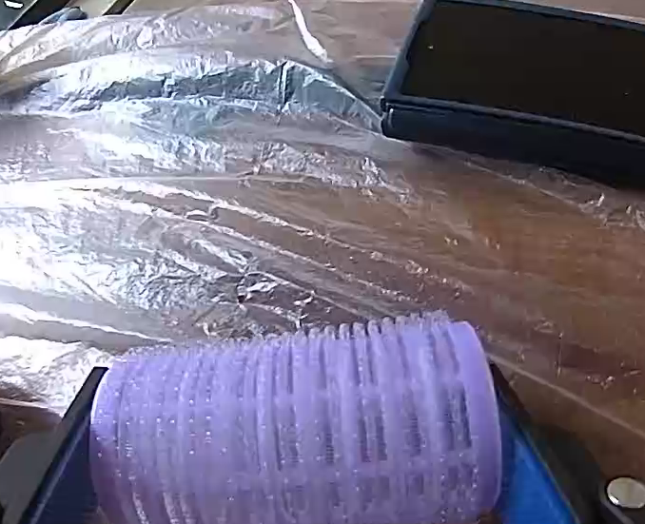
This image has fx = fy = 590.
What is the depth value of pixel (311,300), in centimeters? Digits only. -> 15.5
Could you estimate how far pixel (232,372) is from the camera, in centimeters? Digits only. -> 10.1
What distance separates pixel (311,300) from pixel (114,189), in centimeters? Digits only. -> 8.9
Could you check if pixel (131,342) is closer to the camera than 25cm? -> Yes
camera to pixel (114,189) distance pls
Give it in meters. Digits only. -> 0.196
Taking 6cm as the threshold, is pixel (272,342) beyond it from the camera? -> Yes
